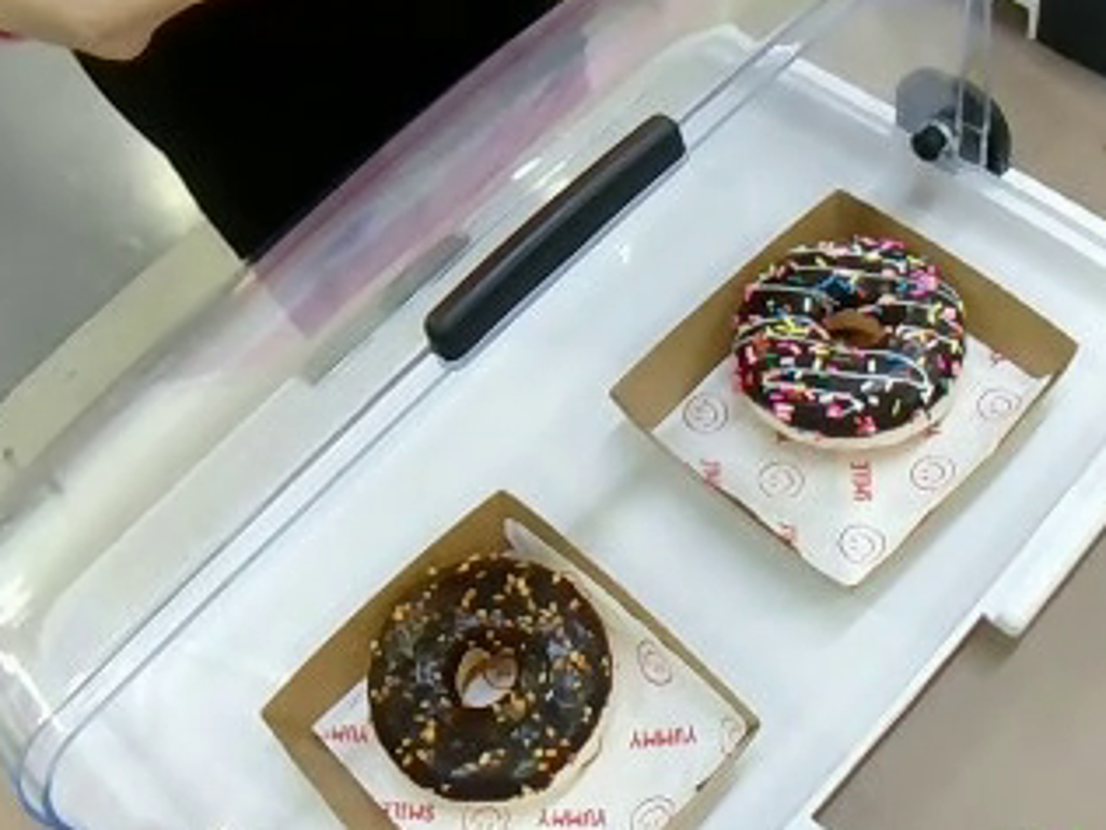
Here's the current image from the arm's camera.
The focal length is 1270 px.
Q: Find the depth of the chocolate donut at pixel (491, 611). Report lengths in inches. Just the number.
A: 18.4
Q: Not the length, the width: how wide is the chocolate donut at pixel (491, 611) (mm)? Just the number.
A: 91
